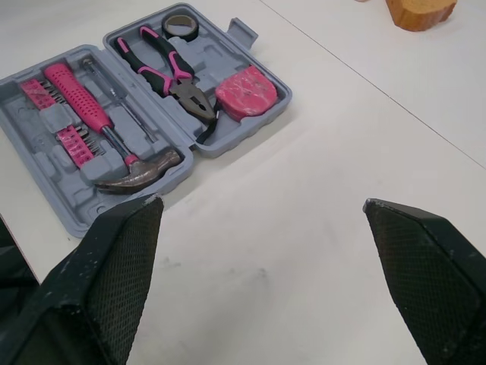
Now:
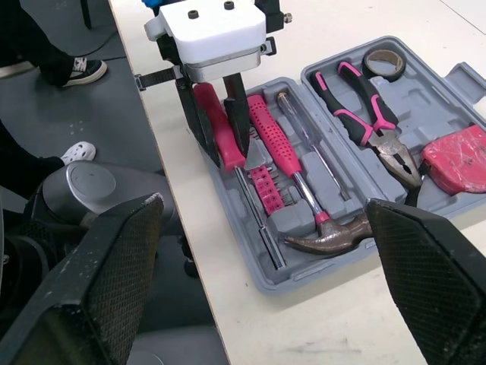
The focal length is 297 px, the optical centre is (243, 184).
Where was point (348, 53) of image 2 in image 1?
[147, 19]
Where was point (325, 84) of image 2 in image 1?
[127, 47]
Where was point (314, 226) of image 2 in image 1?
[125, 168]
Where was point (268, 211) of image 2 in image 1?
[78, 165]
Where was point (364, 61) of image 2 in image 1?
[163, 26]
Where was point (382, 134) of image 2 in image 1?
[180, 83]
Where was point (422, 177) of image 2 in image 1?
[217, 112]
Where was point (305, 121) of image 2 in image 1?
[111, 81]
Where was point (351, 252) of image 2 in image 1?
[158, 181]
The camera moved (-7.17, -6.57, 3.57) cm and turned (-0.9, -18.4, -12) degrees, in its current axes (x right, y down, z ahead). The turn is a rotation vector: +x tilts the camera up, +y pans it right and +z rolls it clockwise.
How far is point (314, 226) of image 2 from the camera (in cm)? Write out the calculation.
Match in image 1: (125, 168)
Lens distortion: small
With the camera's turn undone = (125, 168) rotated by (0.9, 18.4, 12) degrees = (231, 152)
Parallax in x = 231 − 314 = -83 px
Pixels from centre = 231 − 243 = -12 px
Depth = (focal length × move right − pixels from centre × move ahead) / parallax = (297 × (-7.17) − (-12) × 3.57) / (-83) = (-2129.49 − (-42.84)) / (-83) = -2086.65 / (-83) = 25.1 cm
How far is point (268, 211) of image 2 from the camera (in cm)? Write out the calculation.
Match in image 1: (78, 165)
Lens distortion: small
With the camera's turn undone = (78, 165) rotated by (0.9, 18.4, 12) degrees = (193, 142)
Parallax in x = 193 − 268 = -75 px
Pixels from centre = 193 − 243 = -50 px
Depth = (focal length × move right − pixels from centre × move ahead) / parallax = (297 × (-7.17) − (-50) × 3.57) / (-75) = (-2129.49 − (-178.5)) / (-75) = -1950.99 / (-75) = 26.0 cm
